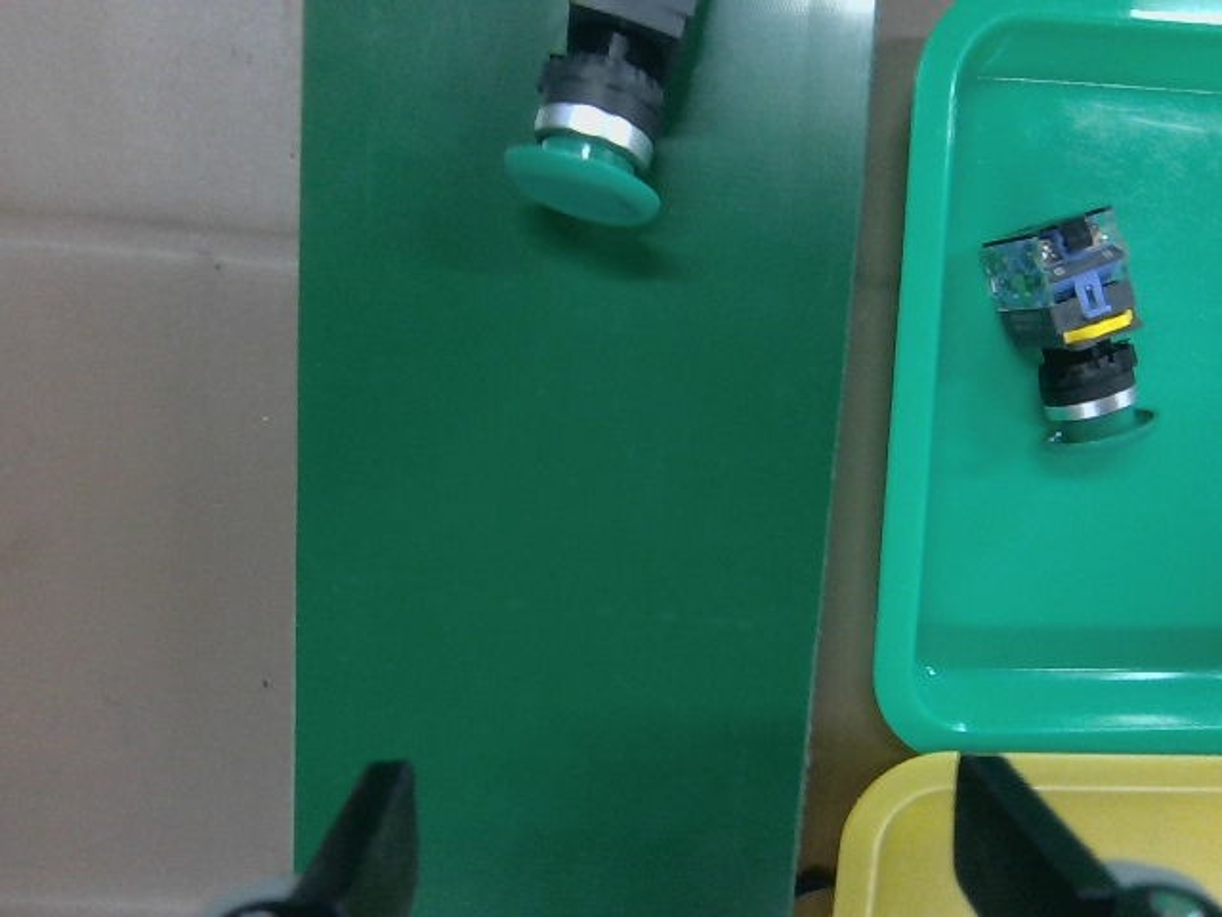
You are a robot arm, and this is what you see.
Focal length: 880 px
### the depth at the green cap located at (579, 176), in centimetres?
21.0 centimetres

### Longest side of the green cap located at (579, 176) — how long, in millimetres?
39 millimetres

